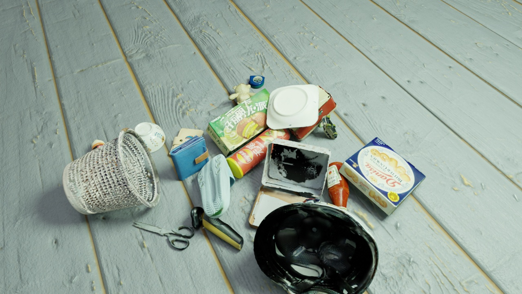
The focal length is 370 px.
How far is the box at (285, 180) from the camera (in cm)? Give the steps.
Edges: (279, 138), (255, 228)
Real size across the view ≈ 25.9 cm
Size in pixels = sqrt((279 - 255)^2 + (228 - 138)^2) = 93 px
Distance from the camera = focal length * real size / size in pixels = 370 * 25.9 / 93 = 103.0 cm
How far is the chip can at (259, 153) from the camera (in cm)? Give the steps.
Edges: (231, 171), (287, 129)
Real size across the view ≈ 21.4 cm
Size in pixels = sqrt((287 - 231)^2 + (171 - 129)^2) = 70 px
Distance from the camera = focal length * real size / size in pixels = 370 * 21.4 / 70 = 113.1 cm
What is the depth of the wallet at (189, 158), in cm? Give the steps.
Edges: (174, 166), (206, 147)
Real size across the view ≈ 10.9 cm
Size in pixels = sqrt((206 - 174)^2 + (166 - 147)^2) = 37 px
Distance from the camera = focal length * real size / size in pixels = 370 * 10.9 / 37 = 109.0 cm
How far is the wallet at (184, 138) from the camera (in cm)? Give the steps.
Edges: (171, 147), (203, 131)
Real size across the view ≈ 11.4 cm
Size in pixels = sqrt((203 - 171)^2 + (147 - 131)^2) = 36 px
Distance from the camera = focal length * real size / size in pixels = 370 * 11.4 / 36 = 117.2 cm
